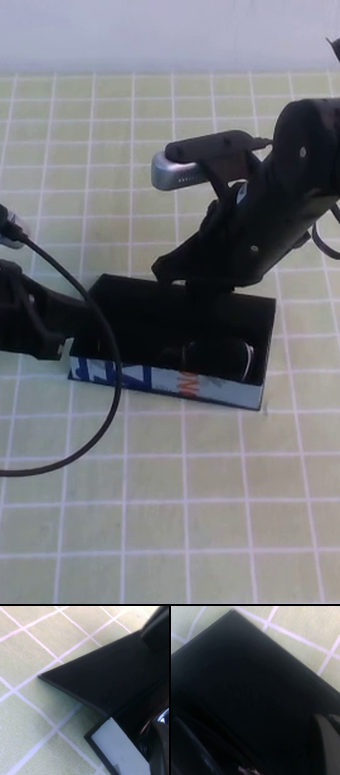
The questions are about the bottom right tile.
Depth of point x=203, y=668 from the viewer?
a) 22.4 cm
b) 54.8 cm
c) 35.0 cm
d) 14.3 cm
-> d)
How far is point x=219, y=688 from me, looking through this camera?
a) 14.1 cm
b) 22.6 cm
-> a)
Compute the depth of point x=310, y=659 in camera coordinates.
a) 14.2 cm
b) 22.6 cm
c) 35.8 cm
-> a)
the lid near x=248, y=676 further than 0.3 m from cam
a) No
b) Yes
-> a)
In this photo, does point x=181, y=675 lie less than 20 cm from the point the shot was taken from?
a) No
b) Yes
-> b)
